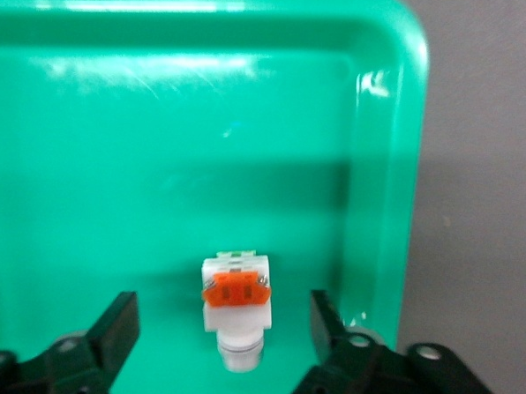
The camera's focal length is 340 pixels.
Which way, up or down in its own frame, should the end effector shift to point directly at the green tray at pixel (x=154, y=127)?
up
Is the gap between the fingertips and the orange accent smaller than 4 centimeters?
yes
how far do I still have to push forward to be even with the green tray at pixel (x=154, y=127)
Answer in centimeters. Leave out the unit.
3.4
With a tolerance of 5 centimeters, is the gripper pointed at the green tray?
no
